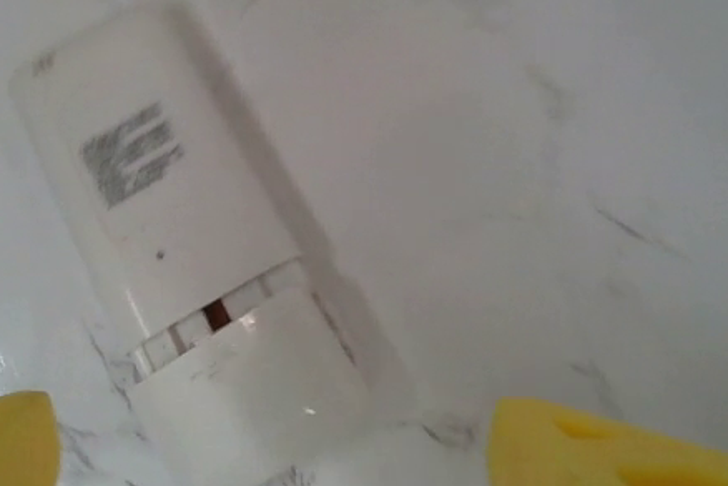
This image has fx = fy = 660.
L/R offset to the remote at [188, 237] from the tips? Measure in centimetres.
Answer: Left 2.2 cm
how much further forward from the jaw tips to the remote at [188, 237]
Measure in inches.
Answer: Approximately 3.1 in
